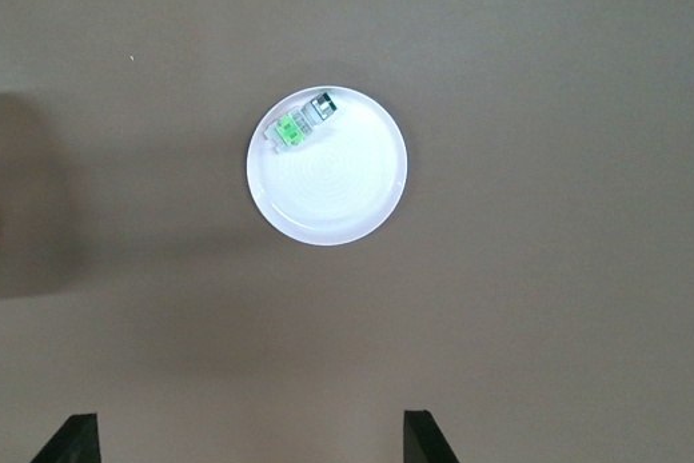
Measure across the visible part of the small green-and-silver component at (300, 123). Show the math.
Physical size ≈ 7.8 cm
Endpoints: (274, 141), (333, 102)
Apparent size = √((333 − 274)² + (141 − 102)²) = 71 px
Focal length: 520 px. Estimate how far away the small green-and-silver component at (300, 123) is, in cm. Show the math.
Depth = focal length × physical size ÷ apparent size = 520 × 7.8 ÷ 71 = 57.1 cm
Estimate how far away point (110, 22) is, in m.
0.579
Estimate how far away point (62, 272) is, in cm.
66.8
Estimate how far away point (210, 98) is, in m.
0.597
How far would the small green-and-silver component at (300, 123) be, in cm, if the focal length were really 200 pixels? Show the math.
Depth = focal length × physical size ÷ apparent size = 200 × 7.8 ÷ 71 = 22.0 cm
